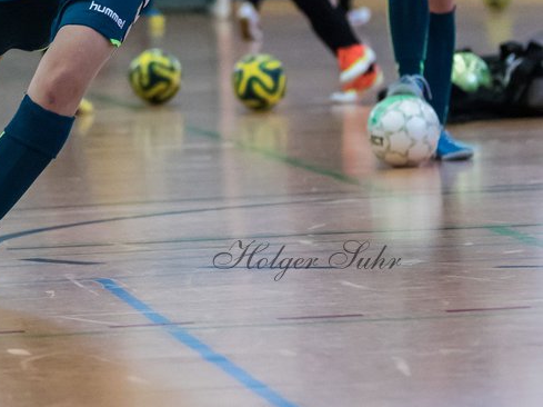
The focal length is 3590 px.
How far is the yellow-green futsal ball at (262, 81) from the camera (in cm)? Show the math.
Edge pixels: (259, 52), (259, 111)
True size: about 23.5 cm
Size in pixels = 111 - 52 = 59 px
Distance = focal length * true size / size in pixels = 3590 * 23.5 / 59 = 1429.9 cm
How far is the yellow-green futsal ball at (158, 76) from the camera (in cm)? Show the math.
Edge pixels: (154, 48), (154, 105)
True size: about 24.7 cm
Size in pixels = 105 - 48 = 57 px
Distance = focal length * true size / size in pixels = 3590 * 24.7 / 57 = 1555.7 cm
